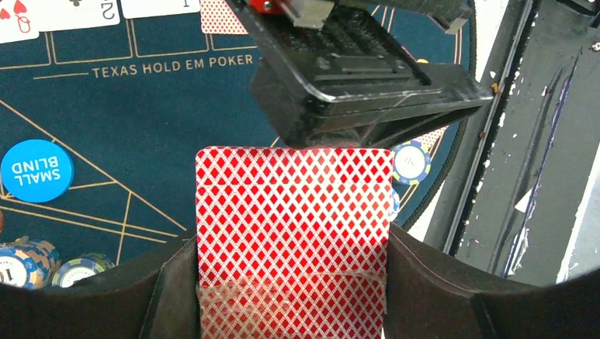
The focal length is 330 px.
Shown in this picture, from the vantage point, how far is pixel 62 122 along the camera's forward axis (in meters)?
0.27

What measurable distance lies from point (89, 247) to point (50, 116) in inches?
4.36

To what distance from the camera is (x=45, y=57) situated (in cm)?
27.1

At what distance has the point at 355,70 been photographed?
8.3cm

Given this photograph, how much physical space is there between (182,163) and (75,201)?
90 mm

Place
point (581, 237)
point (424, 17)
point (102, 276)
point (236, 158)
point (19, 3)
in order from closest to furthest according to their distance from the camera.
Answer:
point (102, 276)
point (236, 158)
point (19, 3)
point (424, 17)
point (581, 237)

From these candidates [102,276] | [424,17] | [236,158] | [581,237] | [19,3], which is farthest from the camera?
[581,237]

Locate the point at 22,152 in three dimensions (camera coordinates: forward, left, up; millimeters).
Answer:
(262, 218, 13)

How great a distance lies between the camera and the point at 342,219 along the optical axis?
110 millimetres

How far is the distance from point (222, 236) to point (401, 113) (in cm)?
6.8

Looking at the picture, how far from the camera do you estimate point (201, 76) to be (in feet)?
0.95

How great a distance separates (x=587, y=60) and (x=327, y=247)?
41.3 cm

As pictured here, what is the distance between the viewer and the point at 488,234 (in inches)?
13.24

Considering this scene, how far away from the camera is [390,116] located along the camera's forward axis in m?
0.10

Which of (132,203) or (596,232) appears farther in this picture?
(596,232)

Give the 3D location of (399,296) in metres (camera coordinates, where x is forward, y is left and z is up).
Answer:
(0.102, -0.031, -0.039)

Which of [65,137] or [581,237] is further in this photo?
[581,237]

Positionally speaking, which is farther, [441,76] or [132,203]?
[132,203]

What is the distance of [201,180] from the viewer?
0.10 m

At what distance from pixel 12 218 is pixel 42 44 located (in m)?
0.14

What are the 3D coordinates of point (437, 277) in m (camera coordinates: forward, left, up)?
(0.077, -0.032, -0.025)

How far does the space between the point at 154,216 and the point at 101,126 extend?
0.09 m

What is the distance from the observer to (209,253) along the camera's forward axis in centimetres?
10.4
